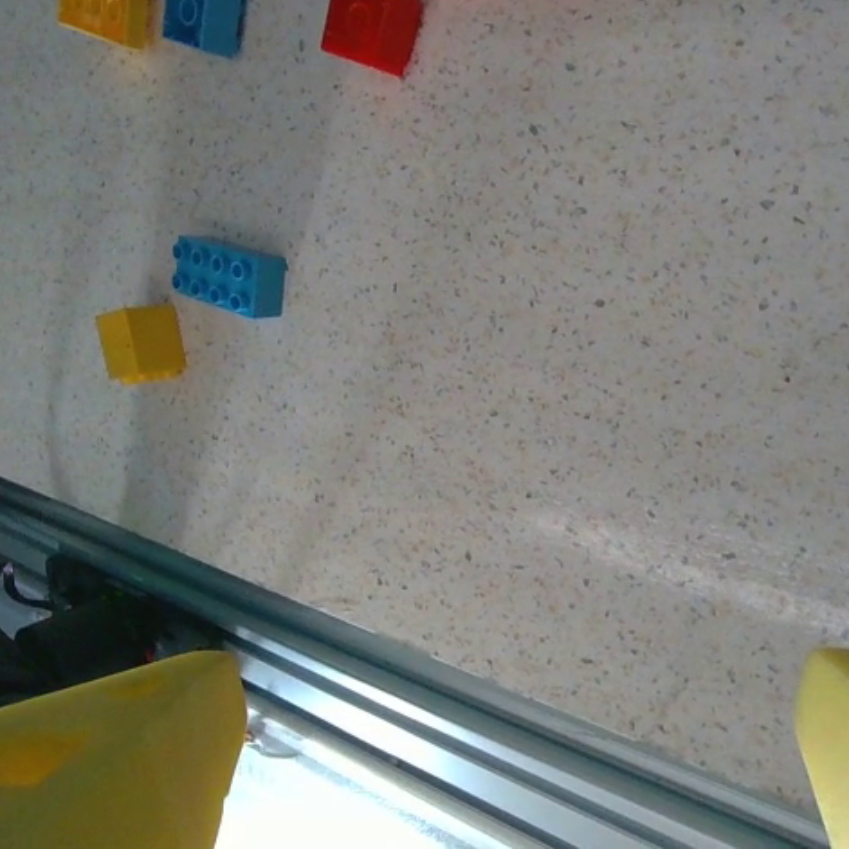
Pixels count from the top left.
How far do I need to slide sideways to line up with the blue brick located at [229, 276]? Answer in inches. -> 6 inches to the left.
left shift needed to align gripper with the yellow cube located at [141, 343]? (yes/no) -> Yes
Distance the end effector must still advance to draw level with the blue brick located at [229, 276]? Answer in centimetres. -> 29 centimetres.
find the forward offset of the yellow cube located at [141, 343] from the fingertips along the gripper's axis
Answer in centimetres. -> Close to 31 centimetres.
